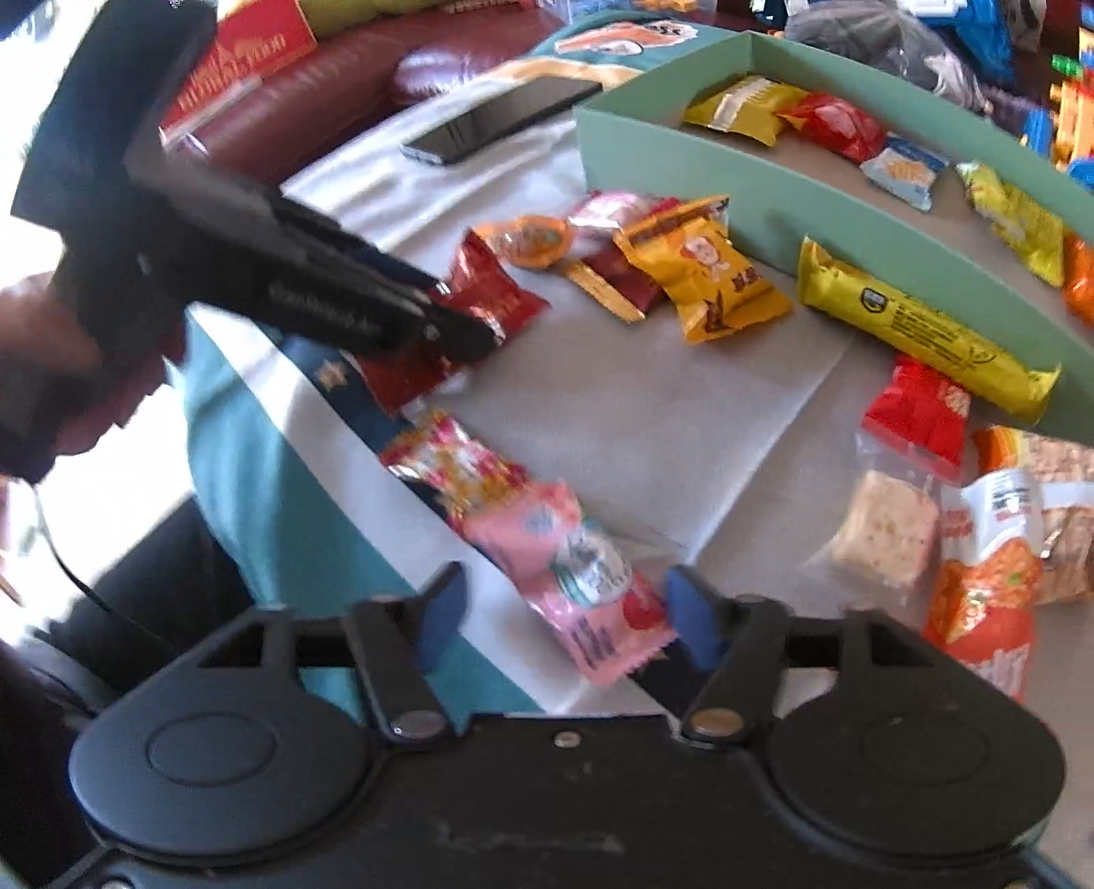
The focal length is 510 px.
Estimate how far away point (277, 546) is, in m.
0.188
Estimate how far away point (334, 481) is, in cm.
20.1
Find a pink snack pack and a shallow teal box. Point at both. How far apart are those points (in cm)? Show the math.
Pink snack pack: at (602, 609), depth ≈ 14.8 cm
Shallow teal box: at (943, 257), depth ≈ 15.6 cm
Offset across the image ≈ 19.3 cm
Depth offset = 15.6 - 14.8 = 0.8 cm
Total distance = √(offset across the image² + depth offset²) = √(19.3² + 0.8²) = 19.3 cm
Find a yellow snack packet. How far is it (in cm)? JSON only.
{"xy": [837, 288], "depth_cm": 19.0}
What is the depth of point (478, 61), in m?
0.650
